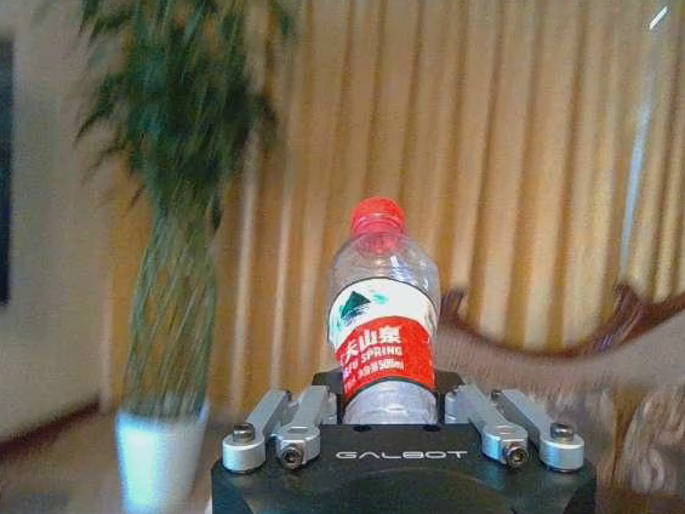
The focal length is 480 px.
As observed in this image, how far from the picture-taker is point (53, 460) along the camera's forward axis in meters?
1.76

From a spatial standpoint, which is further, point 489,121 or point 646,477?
point 489,121

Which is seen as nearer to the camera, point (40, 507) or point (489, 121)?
point (40, 507)

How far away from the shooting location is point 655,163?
1.75 metres

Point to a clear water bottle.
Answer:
(384, 315)

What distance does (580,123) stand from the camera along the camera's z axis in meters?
1.81

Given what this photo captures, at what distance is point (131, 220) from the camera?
2.13 meters

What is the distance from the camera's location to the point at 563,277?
1842 mm

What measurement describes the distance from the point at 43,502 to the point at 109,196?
119.4cm

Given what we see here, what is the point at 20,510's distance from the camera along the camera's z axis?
4.774 feet

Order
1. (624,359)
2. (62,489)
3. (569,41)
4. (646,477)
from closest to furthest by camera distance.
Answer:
(646,477) → (624,359) → (62,489) → (569,41)

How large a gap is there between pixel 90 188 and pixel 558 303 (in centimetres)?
196.6

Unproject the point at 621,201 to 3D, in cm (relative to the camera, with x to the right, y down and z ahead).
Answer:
(106.7, -21.1, 178.1)

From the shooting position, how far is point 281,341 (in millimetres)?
2076

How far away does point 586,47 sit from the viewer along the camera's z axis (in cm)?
180.2

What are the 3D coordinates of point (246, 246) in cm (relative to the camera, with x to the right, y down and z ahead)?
(-41.5, -4.3, 210.2)

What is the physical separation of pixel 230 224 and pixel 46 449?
3.670 ft

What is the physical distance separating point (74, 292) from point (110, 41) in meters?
1.06
